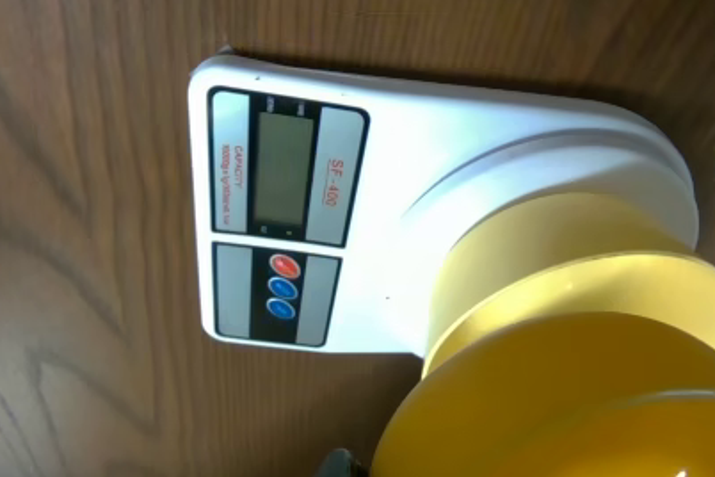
> depth from camera for the white scale
Roughly 215 mm.
> I need the width of the display.
Roughly 19 mm.
